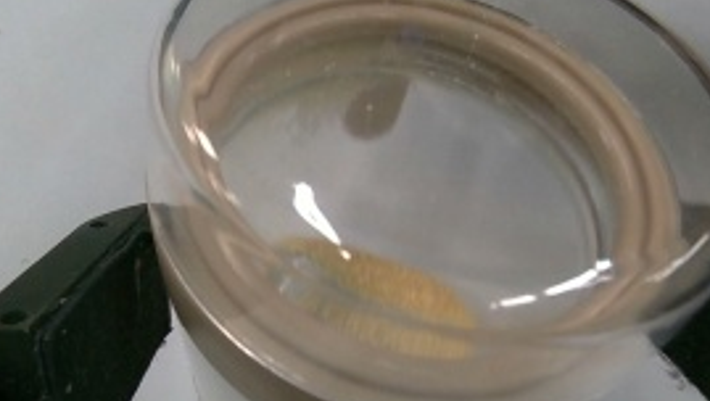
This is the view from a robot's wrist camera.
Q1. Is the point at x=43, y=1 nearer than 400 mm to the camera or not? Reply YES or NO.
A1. YES.

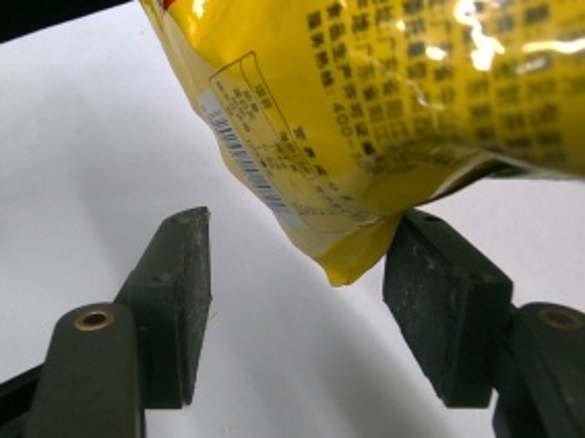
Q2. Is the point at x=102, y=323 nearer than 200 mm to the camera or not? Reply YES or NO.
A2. YES.

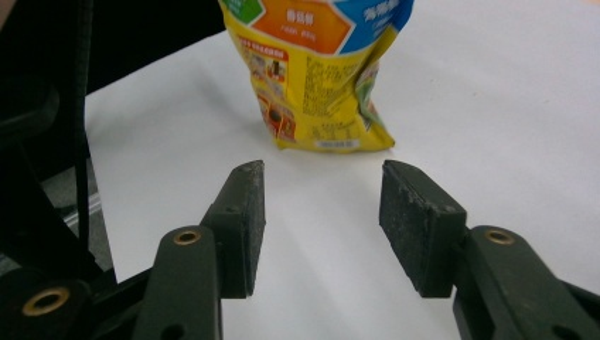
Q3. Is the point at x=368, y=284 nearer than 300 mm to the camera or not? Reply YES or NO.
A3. YES.

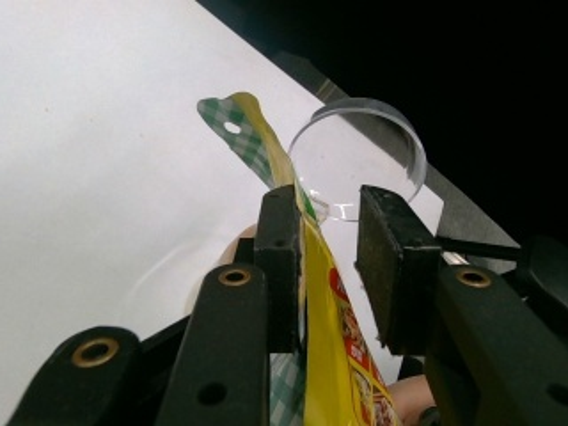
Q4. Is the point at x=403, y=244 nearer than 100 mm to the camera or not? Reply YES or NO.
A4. YES.

